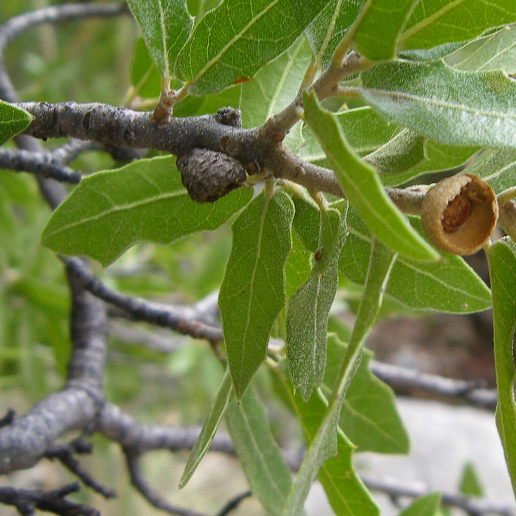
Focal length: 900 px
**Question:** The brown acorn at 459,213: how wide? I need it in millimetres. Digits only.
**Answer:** 12

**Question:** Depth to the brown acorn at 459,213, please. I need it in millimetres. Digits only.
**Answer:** 133

